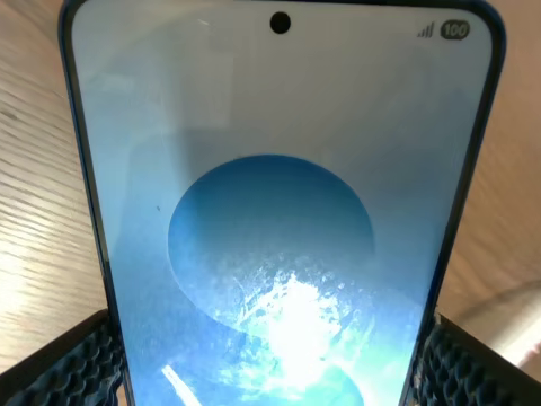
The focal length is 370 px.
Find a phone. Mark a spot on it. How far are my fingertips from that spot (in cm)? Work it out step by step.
Where the fingertips would meet: at (268, 333), depth ≈ 9.5 cm
Phone: at (281, 117), depth ≈ 6.6 cm
Forward = object depth - fingertip depth = 6.6 - 9.5 = -2.9 cm
Right of the fingertips ≈ 0.3 cm
Down from the fingertips ≈ -4.9 cm
Distance = √(forward² + right² + down²) = √((-2.9)² + 0.3² + (-4.9)²) = 5.7 cm
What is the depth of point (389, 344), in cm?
8.3
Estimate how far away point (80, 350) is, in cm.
7.6
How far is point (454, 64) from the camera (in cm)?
6.1
